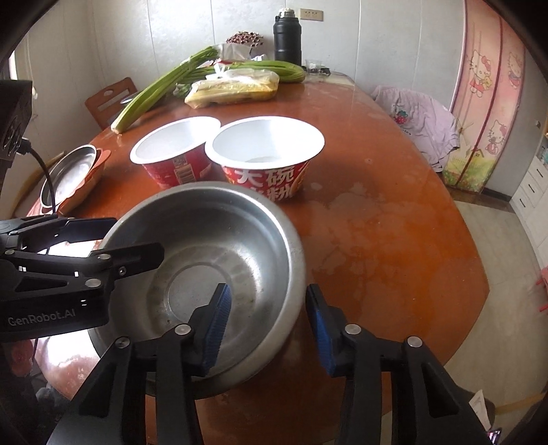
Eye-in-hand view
> Please estimate how far the wide steel bowl @ column 212, row 239 lies from the surface at column 409, row 89. [cm]
143.9 centimeters
> Let me check the distance from the surface at column 148, row 166 to the surface at column 100, row 209. [cm]
11.6 centimeters
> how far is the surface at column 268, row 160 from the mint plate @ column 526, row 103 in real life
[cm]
I'd need a view that shows the mint plate, and this one doesn't.
> The surface at column 381, row 290 vs the surface at column 201, row 317: is the first one farther from the camera? Reply YES or NO.
YES
